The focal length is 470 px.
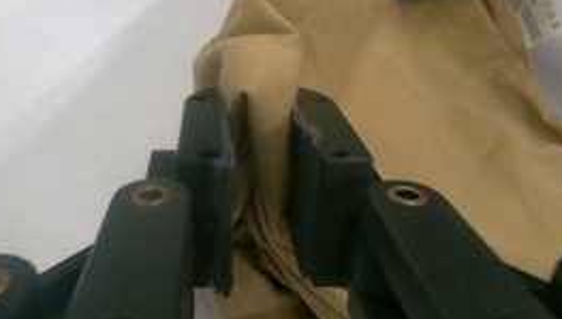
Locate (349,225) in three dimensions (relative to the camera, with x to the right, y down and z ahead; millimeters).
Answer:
(12, 12, 87)

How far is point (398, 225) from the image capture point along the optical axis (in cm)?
7.1

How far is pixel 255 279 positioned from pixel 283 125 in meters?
0.049

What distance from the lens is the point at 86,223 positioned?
0.142 meters

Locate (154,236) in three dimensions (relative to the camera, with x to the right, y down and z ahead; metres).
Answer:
(-0.018, 0.011, 0.065)

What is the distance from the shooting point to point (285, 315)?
0.430 feet

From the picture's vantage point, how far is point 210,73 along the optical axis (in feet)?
0.349

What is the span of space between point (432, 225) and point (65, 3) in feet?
0.555

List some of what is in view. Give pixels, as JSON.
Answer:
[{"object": "tan cloth", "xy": [432, 118]}, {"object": "white care label", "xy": [535, 5]}]

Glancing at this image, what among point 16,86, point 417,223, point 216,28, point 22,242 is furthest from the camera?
point 216,28

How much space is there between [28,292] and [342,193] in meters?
0.053

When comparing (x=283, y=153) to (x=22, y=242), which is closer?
(x=283, y=153)

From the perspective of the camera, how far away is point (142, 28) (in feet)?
0.615

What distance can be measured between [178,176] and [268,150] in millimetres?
25

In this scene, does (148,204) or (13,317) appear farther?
(148,204)

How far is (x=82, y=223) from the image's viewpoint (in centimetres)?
14.1

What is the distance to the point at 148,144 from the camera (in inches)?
6.46

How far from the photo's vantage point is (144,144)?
163 millimetres
